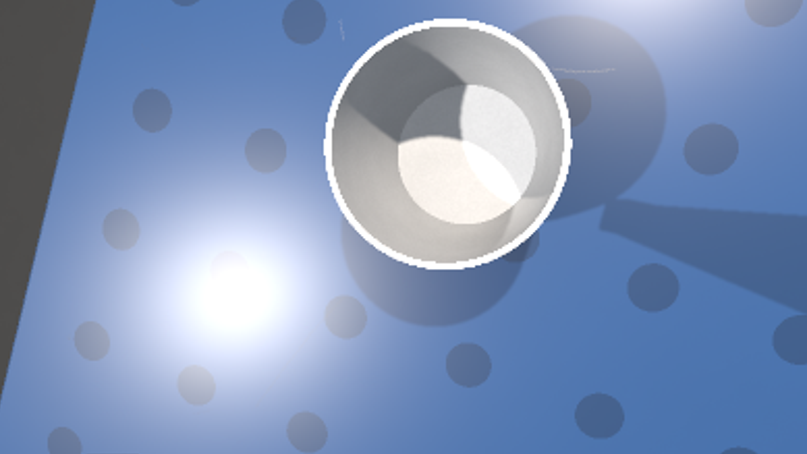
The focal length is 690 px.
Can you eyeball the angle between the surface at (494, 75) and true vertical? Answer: 11°
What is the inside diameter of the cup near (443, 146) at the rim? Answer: 0.053 m
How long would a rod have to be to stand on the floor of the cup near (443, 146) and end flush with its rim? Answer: 0.051 m
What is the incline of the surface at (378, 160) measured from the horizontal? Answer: 80°
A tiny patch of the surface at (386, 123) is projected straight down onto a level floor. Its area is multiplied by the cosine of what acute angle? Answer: 80°
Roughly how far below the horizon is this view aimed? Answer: 79°
